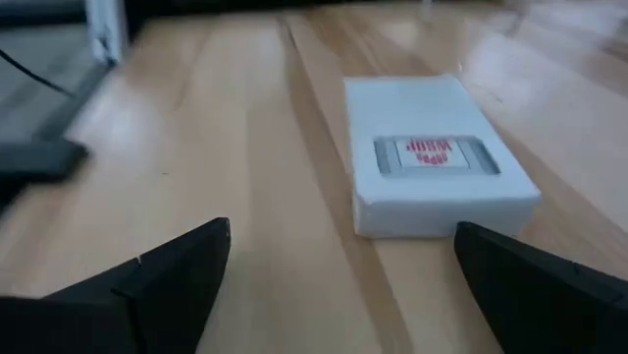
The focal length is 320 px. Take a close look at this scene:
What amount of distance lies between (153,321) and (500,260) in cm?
8.6

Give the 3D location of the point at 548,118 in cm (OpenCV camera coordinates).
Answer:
(12.9, -3.3, 17.4)

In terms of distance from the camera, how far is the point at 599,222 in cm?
11.9

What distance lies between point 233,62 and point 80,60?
0.449 ft

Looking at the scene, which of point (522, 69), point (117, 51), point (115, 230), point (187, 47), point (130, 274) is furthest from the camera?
point (187, 47)

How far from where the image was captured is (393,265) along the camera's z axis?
0.11 m

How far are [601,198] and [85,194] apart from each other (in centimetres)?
22.1

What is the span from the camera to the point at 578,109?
0.18m

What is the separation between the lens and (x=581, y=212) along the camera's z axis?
12.3 centimetres

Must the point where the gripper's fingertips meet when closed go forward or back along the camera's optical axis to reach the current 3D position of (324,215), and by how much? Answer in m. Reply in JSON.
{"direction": "forward", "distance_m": 0.019}

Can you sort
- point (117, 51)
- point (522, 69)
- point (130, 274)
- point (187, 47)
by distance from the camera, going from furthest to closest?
1. point (187, 47)
2. point (117, 51)
3. point (522, 69)
4. point (130, 274)

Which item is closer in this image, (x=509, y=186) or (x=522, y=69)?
(x=509, y=186)

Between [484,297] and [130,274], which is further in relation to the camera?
[484,297]

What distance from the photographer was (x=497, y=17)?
0.32 m

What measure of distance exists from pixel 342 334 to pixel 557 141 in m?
0.15

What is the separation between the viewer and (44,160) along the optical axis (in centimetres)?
15.2

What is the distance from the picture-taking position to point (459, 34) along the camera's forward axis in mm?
285

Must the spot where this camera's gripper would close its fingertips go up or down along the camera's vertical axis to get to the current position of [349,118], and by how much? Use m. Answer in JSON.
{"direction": "up", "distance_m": 0.045}

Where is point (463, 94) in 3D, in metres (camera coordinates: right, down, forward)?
(0.073, -0.041, 0.155)

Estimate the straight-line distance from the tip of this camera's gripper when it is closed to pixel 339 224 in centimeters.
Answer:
1.5

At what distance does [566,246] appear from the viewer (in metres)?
0.11

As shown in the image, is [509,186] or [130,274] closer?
[130,274]

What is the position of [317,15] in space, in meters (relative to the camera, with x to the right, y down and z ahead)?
(0.004, -0.183, 0.356)

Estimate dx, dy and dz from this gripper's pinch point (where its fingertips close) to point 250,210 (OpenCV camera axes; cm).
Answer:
(-3.7, -0.5, 2.3)

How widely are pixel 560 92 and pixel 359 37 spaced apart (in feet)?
0.54

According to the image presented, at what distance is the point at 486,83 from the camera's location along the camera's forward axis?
210 mm

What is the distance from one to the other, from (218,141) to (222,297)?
94 millimetres
